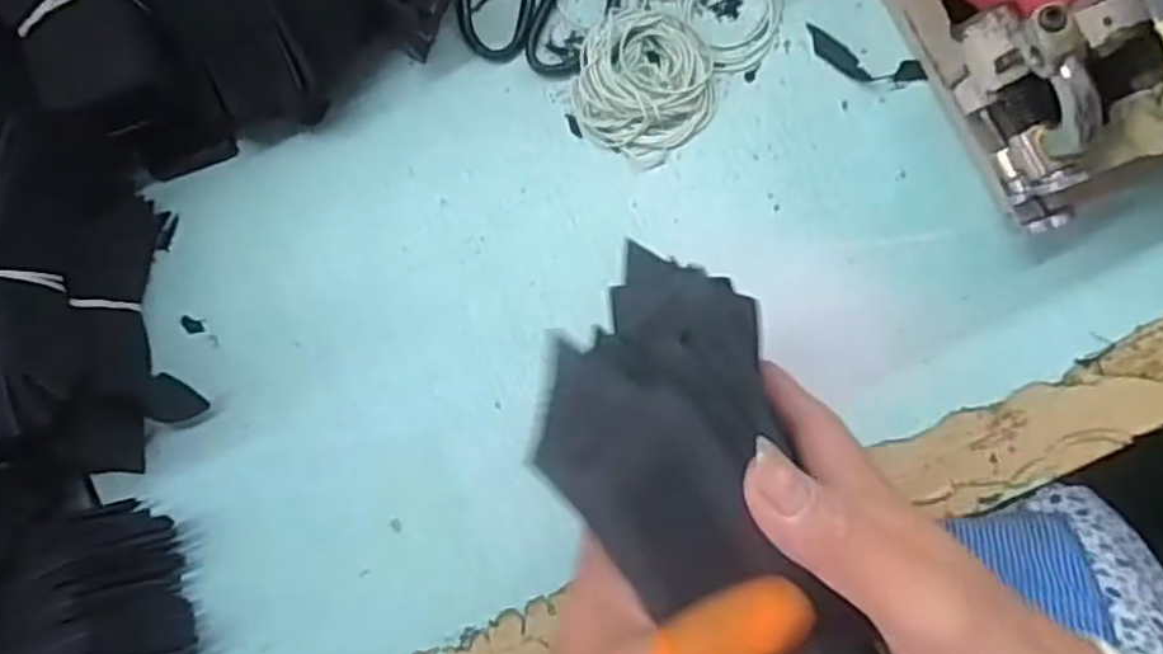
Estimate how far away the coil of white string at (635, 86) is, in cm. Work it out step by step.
Edges: (644, 9), (644, 166)
Physical span: about 8.6 cm
Apparent span = 166 - 9 = 157 px
Focal length: about 840 px
Depth = focal length * physical span / apparent span = 840 * 8.6 / 157 = 46.0 cm
